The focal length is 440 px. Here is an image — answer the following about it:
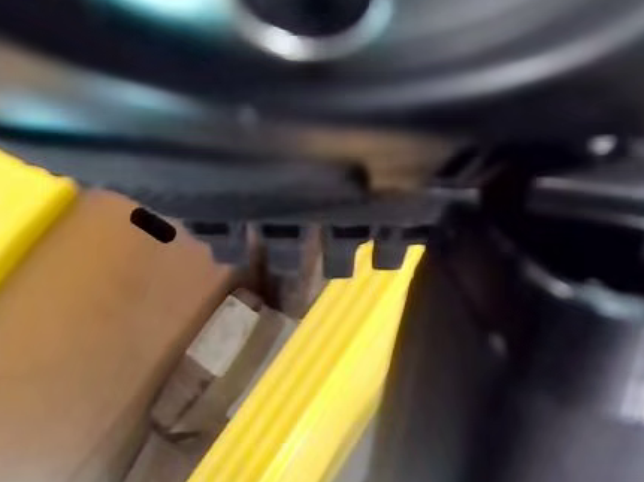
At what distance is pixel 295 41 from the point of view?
0.152ft

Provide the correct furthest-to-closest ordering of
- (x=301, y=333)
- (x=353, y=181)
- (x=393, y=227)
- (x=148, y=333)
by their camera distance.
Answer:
(x=148, y=333)
(x=301, y=333)
(x=393, y=227)
(x=353, y=181)

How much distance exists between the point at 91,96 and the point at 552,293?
0.05 m

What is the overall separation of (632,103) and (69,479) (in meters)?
0.61

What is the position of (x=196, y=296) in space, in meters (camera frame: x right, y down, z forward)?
(-0.156, 0.070, 0.546)

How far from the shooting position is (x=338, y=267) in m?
0.12

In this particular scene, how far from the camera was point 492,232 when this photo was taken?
0.150 ft

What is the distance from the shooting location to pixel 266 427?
295mm

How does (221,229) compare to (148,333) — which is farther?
(148,333)

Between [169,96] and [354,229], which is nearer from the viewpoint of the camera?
[169,96]

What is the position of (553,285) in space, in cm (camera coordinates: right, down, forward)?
(2.0, 0.4, 3.8)

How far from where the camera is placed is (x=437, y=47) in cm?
4.4

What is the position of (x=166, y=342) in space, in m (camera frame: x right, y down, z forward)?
(-0.190, 0.125, 0.529)

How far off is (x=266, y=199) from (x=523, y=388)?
0.05 meters

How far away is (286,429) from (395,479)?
0.26m

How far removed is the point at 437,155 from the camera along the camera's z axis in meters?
0.05

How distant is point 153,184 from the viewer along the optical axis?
0.216 ft

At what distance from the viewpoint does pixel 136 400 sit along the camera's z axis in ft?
1.67

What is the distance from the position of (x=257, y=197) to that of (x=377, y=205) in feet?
0.06

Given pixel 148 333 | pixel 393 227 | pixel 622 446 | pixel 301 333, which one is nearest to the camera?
pixel 622 446

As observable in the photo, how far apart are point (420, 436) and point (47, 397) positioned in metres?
0.62

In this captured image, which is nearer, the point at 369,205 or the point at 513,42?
the point at 513,42

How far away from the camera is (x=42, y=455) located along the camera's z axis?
50.3 centimetres
